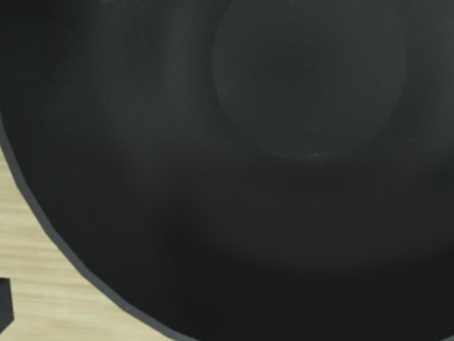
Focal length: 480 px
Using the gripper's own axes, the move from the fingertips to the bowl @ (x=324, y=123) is 2.4cm right, 3.0cm up and 8.6cm forward.
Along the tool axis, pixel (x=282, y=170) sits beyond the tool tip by 8.4cm.
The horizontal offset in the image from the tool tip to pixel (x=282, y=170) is 0.8cm right.
